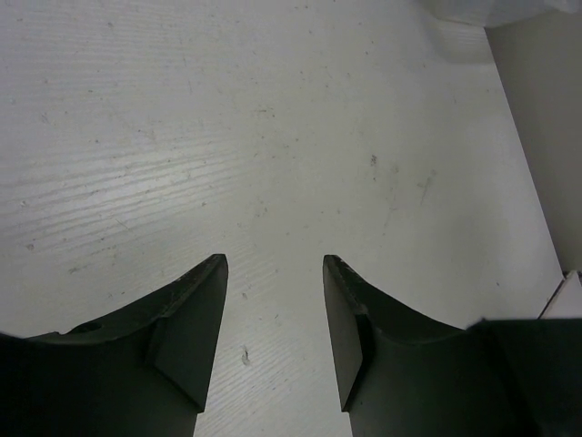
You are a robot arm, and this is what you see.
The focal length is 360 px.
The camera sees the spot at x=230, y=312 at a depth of 20.8 centimeters.
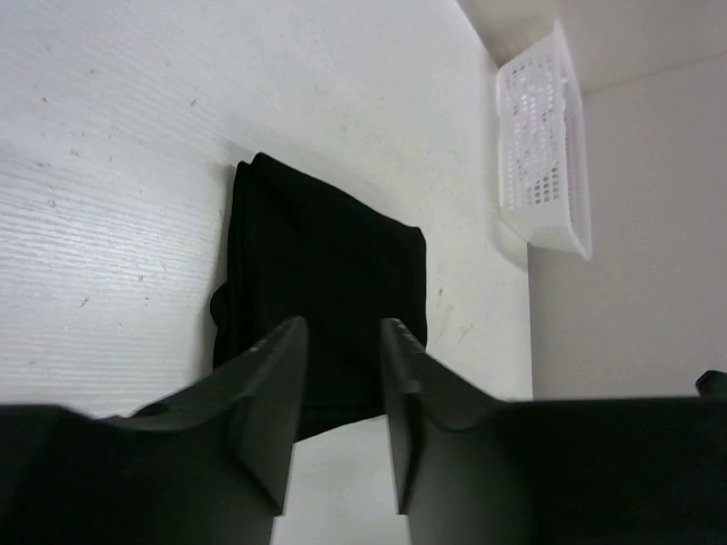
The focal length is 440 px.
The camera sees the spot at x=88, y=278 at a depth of 20.1 centimeters.
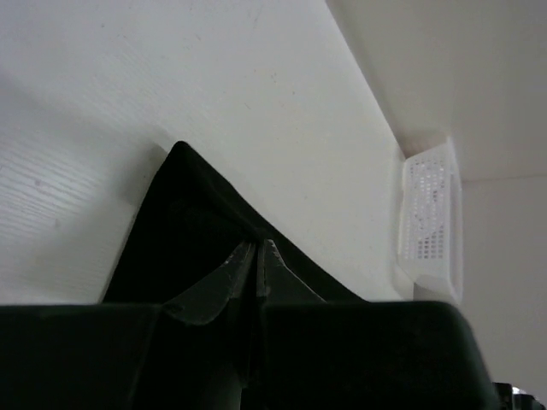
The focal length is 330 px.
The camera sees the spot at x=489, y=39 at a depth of 52.1 centimeters.
